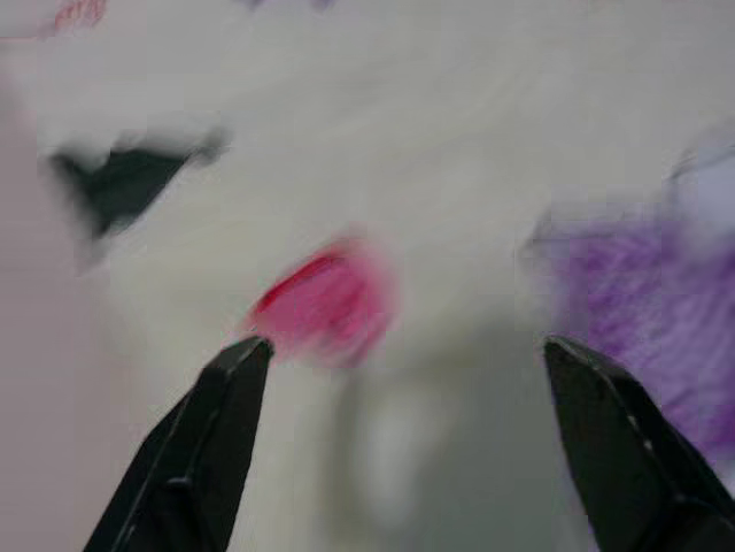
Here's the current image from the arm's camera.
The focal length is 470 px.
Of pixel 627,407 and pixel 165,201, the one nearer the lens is pixel 627,407.
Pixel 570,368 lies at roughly 3.9 inches from the camera.
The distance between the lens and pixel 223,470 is 3.0 inches.
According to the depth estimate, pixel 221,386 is 3.2 inches from the camera.
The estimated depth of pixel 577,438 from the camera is 3.7 inches.
